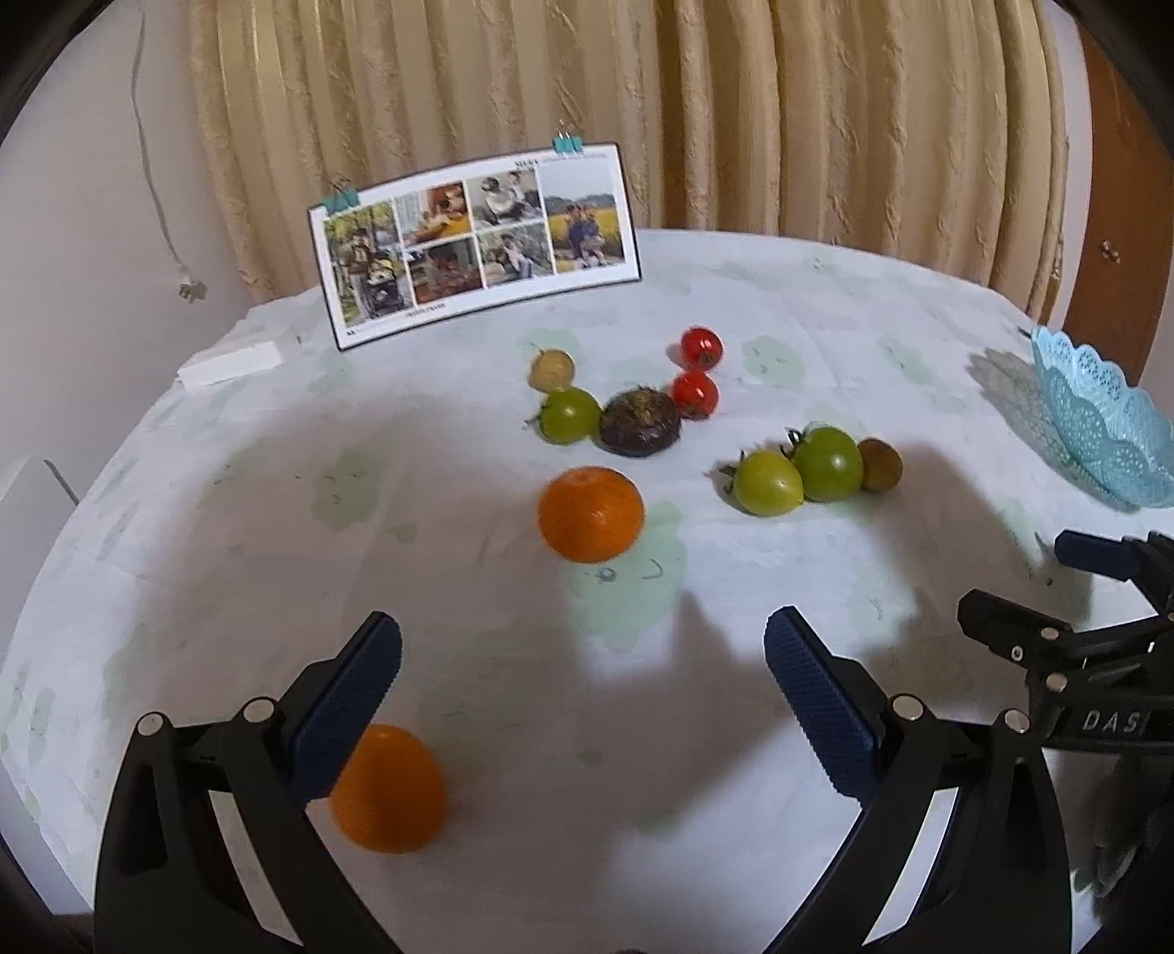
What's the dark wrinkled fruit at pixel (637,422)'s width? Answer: 4cm
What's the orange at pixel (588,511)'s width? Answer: 4cm
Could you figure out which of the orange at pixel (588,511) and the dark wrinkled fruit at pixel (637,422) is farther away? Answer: The dark wrinkled fruit
